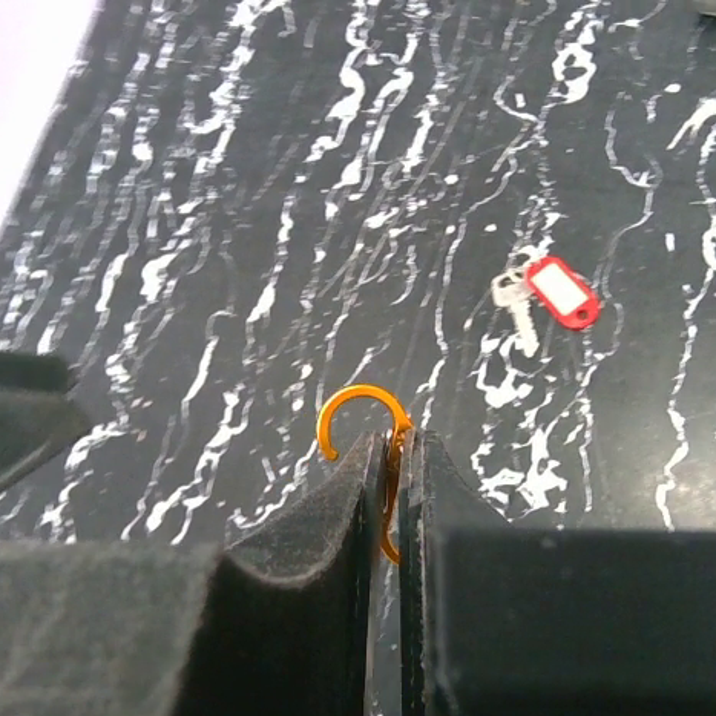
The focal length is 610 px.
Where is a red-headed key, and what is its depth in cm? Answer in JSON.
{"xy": [571, 299], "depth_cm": 32.2}
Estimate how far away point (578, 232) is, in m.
0.335
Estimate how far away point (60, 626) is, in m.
0.037
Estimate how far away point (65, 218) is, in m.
0.564
